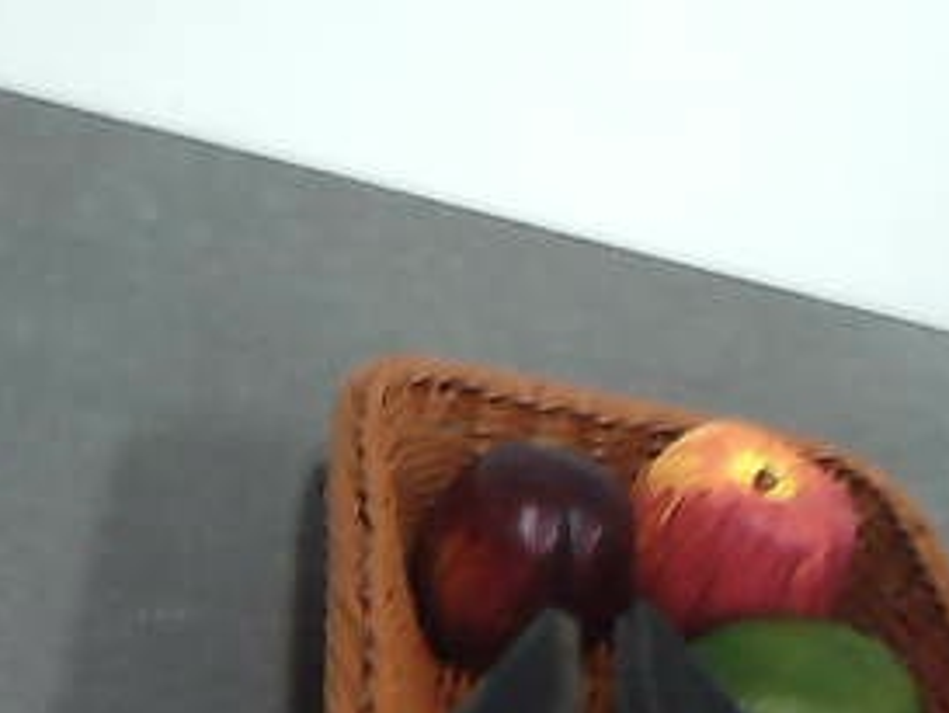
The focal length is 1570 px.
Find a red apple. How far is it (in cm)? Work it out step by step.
Pixel: (745, 523)
Edges: (638, 529), (864, 520)
Span in pixels = √((864 - 638)² + (529 - 520)²) = 226 px
True span ≈ 6.8 cm
Depth = focal length · true span / span in pixels = 1570 · 6.8 / 226 = 47.2 cm
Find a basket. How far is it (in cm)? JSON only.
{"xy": [373, 593], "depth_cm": 38.5}
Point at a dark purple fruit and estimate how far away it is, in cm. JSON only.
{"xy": [523, 537], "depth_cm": 43.2}
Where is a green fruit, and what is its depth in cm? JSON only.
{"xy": [818, 704], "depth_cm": 41.1}
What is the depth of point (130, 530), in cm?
47.6
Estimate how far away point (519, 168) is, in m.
0.79
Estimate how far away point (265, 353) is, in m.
0.60
